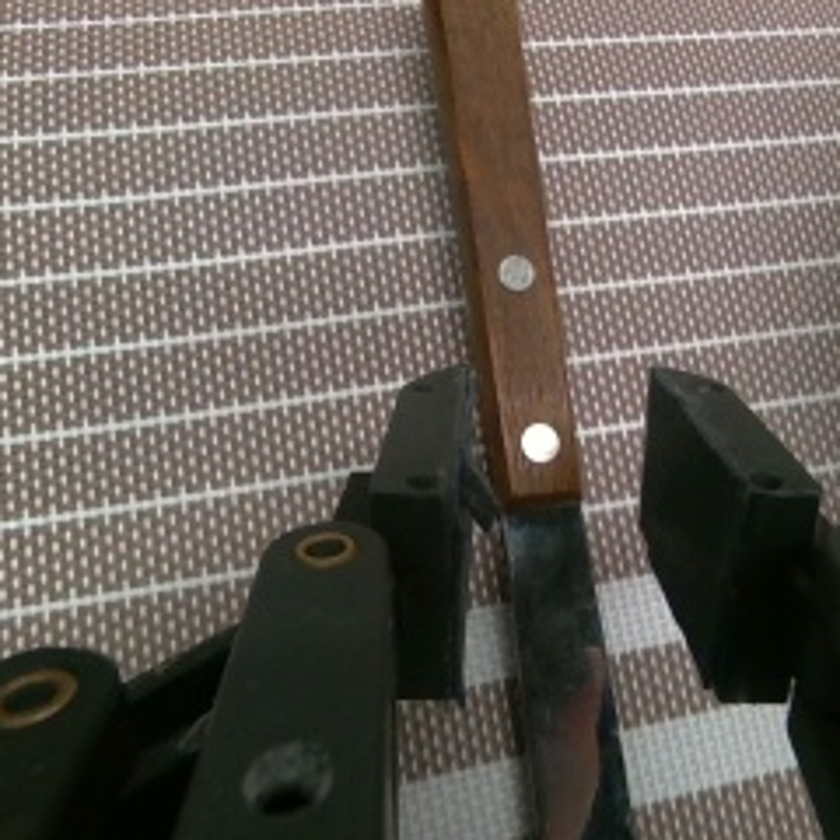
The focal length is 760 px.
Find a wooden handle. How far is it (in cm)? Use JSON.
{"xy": [523, 390], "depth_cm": 11.9}
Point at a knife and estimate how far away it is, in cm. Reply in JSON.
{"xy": [530, 446], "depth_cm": 11.7}
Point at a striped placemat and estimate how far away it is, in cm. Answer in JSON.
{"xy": [187, 295], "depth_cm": 12.5}
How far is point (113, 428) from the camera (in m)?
0.118
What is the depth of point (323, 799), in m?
0.046
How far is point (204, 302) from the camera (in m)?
0.125
